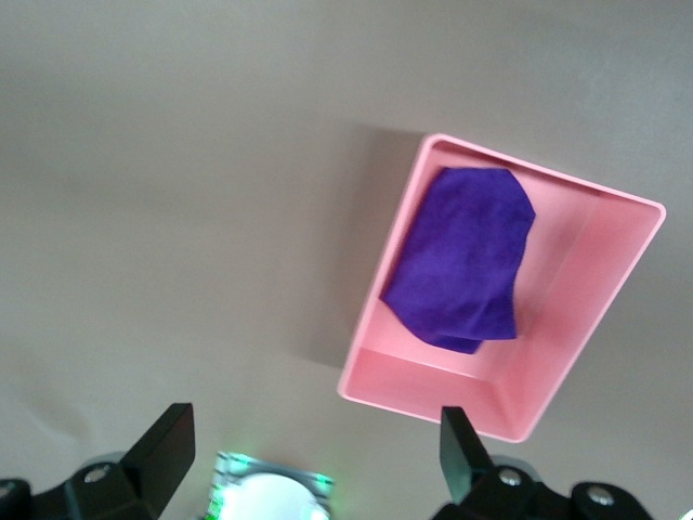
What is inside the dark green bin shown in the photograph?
The bin is pink, not dark green.
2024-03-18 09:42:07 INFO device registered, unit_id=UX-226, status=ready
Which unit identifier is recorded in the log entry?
The recorded unit identifier is UX-226.
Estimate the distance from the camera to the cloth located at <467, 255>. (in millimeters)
509 mm
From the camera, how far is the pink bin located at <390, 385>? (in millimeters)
544 mm
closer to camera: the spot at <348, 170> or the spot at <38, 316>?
the spot at <348, 170>
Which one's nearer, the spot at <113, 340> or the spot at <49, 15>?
the spot at <49, 15>
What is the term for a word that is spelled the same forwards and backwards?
A palindrome.
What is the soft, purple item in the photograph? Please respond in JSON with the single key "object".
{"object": "cloth"}
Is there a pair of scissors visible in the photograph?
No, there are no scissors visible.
